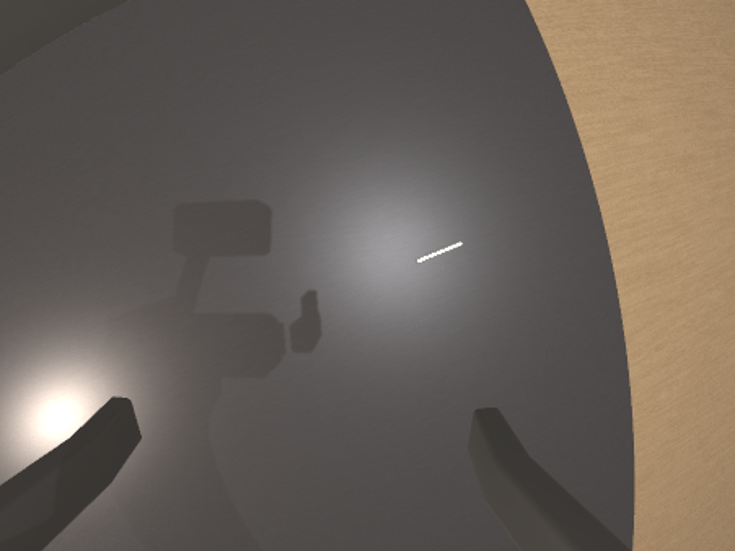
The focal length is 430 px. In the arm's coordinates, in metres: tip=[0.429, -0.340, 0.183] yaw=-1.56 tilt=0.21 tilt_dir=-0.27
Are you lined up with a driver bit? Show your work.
Driver bit: at (439, 251)
Going straight down, the gripper lands at: (322, 295)
Offset right in the picture ≈ 0.101 m
Offset up in the picture ≈ 0.038 m
Picture right, in the arm's axes = (cos(yaw), sin(yaw)) = (cos(-1.56), sin(-1.56)) = (0.011, -1.000)
Picture up, in the arm's axes = (-sin(yaw), cos(yaw)) = (1.000, 0.011)
Move = offset right × picture right + offset up × picture up = 0.101 × (0.011, -1.000) + 0.038 × (1.000, 0.011) = (0.039, -0.101) m
Target = tip + move = (0.429, -0.340) + (0.039, -0.101) = (0.468, -0.441) m
Distance to move = √(0.039² + (-0.101)²) = 0.108 m
Lined up (within 0.02 m)? 0.108 ≥ 0.02, so no
